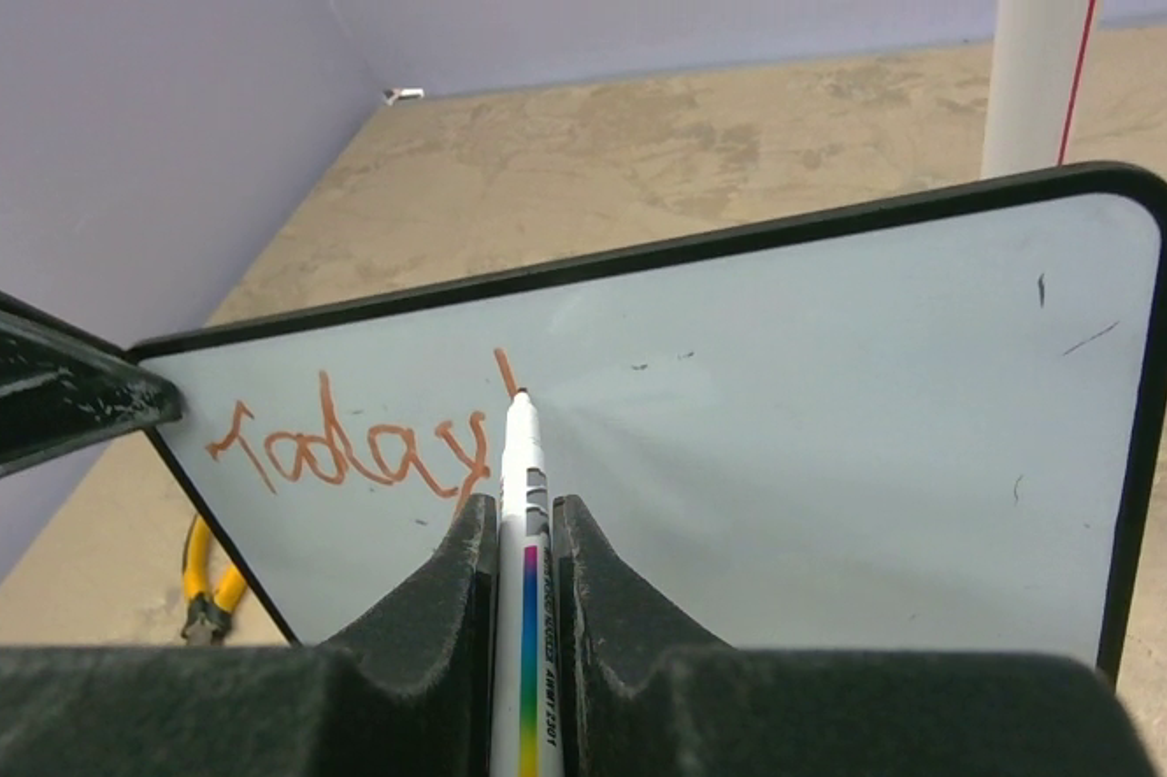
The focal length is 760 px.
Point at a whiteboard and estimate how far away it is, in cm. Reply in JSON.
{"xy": [848, 390], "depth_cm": 19.4}
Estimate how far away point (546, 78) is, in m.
0.742
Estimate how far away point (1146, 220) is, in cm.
15.6
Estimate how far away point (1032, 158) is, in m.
0.239
